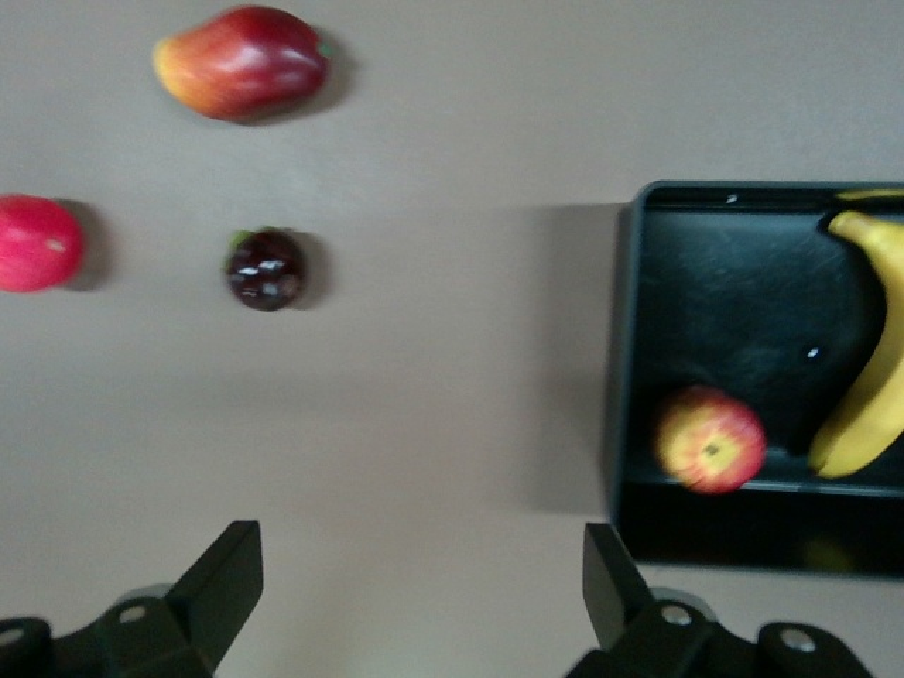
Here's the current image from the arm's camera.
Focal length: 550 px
Relative to the gripper, the apple at <709, 444> is on the right.
Relative to where the gripper currently aims, the banana at <869, 382> lies 11.9 inches right and 0.6 inches up.
Ignoring sideways offset, the apple at <709, 444> is ahead of the fingertips along the tool axis by 8.0 inches.
Only counting the approach direction, the banana at <869, 382> is forward of the fingertip plane by 8.8 inches.
